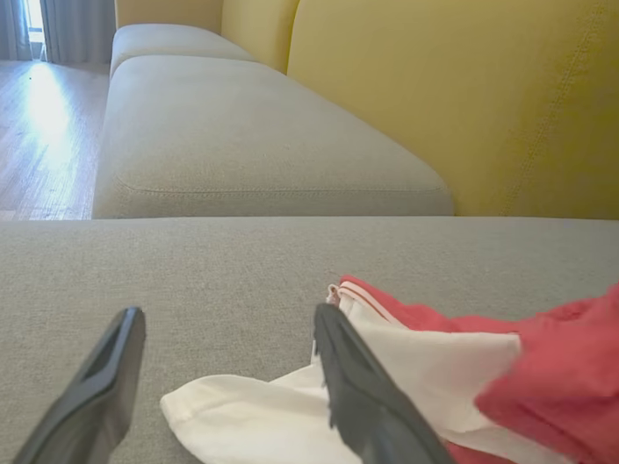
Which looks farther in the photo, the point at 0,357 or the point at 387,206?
the point at 387,206

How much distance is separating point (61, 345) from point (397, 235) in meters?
0.323

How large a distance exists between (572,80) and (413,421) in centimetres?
71.5

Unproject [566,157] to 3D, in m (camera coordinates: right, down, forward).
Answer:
(0.370, -0.106, 0.710)

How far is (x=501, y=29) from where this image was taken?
0.742 metres

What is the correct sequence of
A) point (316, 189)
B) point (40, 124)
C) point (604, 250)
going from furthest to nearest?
point (40, 124) > point (316, 189) > point (604, 250)

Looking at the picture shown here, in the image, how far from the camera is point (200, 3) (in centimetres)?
259.8

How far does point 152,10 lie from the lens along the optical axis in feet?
8.499

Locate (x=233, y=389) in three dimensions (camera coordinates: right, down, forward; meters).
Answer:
(-0.037, 0.078, 0.205)

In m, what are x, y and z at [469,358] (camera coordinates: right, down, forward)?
(0.079, 0.064, 0.226)

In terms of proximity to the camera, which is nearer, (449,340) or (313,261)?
(449,340)

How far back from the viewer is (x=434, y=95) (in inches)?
34.26

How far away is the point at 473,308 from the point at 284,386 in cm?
18.4

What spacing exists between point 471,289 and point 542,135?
430mm

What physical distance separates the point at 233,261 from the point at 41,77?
9.830 ft

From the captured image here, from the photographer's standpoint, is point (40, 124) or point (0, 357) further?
point (40, 124)

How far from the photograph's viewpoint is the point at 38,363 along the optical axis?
215mm

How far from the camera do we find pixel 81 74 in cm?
279.7

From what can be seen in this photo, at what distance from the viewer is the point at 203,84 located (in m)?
1.042

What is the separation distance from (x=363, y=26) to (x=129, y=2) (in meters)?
2.069

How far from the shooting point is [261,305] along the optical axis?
296 millimetres

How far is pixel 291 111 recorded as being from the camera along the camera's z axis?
913 millimetres

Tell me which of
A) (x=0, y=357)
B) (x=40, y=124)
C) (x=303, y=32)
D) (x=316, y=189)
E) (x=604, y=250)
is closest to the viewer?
(x=0, y=357)
